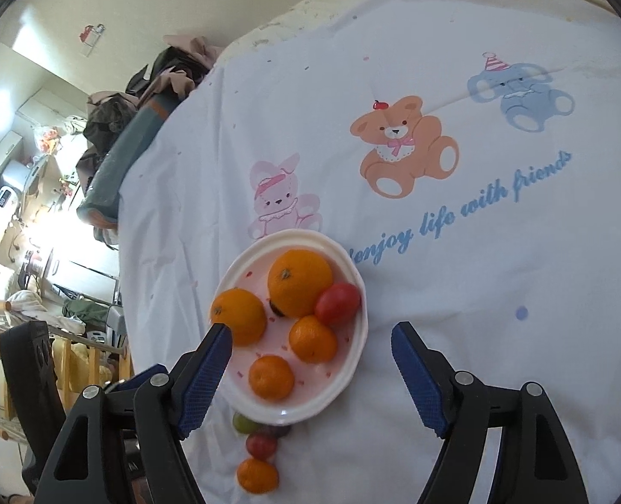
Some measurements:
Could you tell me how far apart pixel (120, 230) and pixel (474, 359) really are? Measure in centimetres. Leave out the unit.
59.5

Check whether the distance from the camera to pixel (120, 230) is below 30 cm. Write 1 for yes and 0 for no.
0

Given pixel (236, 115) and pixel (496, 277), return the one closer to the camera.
pixel (496, 277)

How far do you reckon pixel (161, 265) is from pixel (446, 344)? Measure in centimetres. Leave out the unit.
45.1

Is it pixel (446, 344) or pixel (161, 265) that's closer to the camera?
pixel (446, 344)

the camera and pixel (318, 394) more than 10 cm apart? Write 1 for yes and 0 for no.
1

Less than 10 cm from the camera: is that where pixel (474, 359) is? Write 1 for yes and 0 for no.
0

